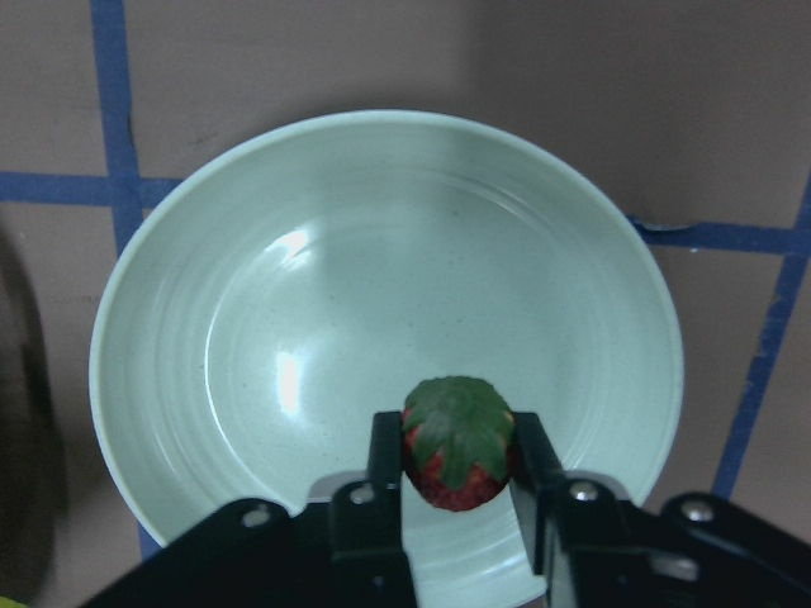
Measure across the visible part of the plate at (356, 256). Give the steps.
Physical span ~ 18.1 cm
Edge pixels: (92, 342), (667, 291)
Span in the image = sqrt((667 - 92)**2 + (342 - 291)**2) = 577 px
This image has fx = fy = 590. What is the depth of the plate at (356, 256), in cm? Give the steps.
Depth = focal length * physical span / span in the image = 590 * 18.1 / 577 = 18.5 cm
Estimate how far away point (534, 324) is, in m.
0.211
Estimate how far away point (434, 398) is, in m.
0.151
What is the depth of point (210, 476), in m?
0.219
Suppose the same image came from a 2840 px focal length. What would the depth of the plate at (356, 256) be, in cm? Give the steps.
Depth = focal length * physical span / span in the image = 2840 * 18.1 / 577 = 89.1 cm
